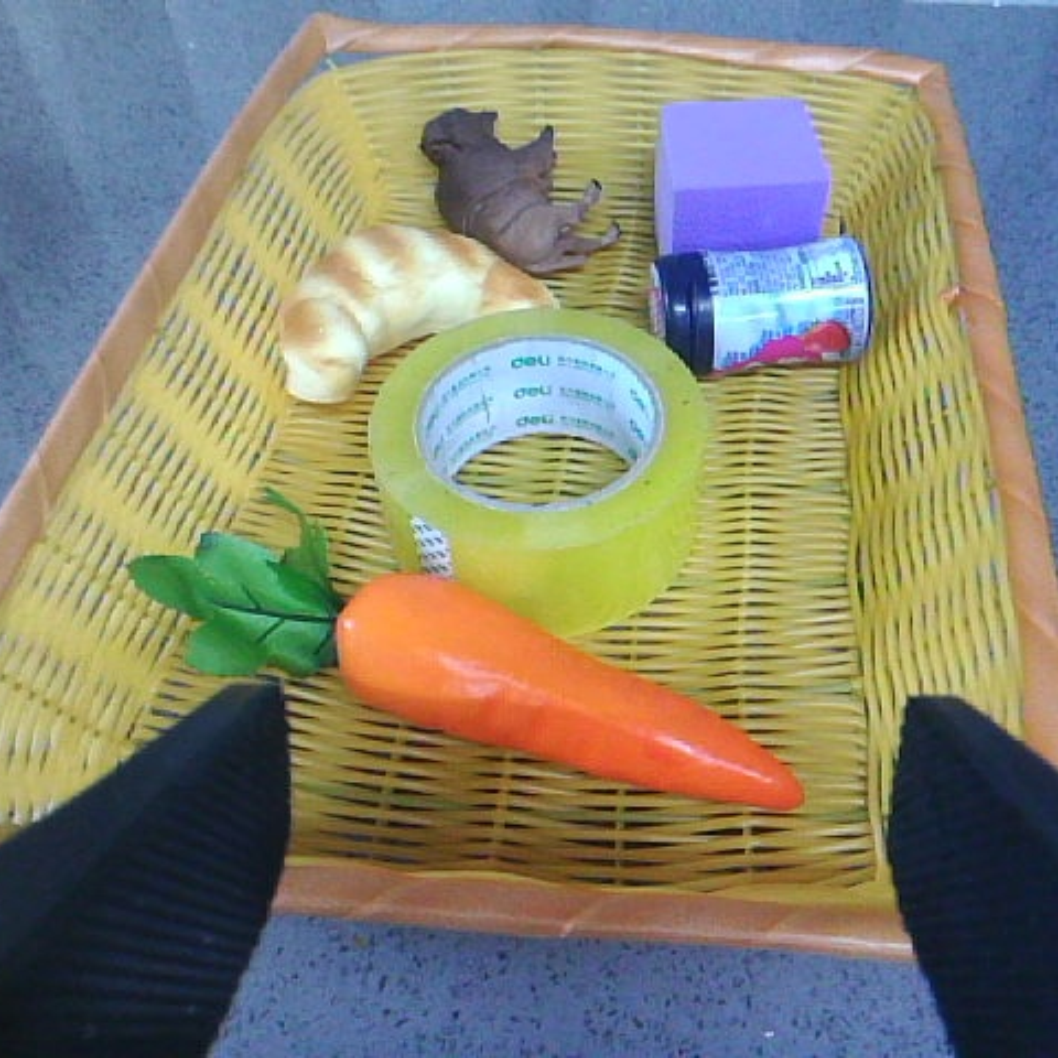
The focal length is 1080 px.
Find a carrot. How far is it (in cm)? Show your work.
Position in the image: (433, 651)
Endpoints: (342, 613), (800, 804)
Size in the image = √((800 − 342)² + (804 − 613)²) = 496 px
Real size ≈ 14.0 cm
Distance = focal length × real size / size in the image = 1080 × 14.0 / 496 = 30.5 cm
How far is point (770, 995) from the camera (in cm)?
29.0
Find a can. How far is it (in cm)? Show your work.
Position in the image: (737, 309)
Endpoints: (650, 315), (874, 296)
Size in the image = √((874 − 650)² + (315 − 296)²) = 225 px
Real size ≈ 8.2 cm
Distance = focal length × real size / size in the image = 1080 × 8.2 / 225 = 39.4 cm
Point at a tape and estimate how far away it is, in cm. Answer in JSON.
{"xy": [574, 563], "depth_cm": 32.3}
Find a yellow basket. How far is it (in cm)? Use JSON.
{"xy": [869, 567], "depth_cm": 35.6}
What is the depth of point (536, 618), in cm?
33.8
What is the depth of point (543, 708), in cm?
30.2
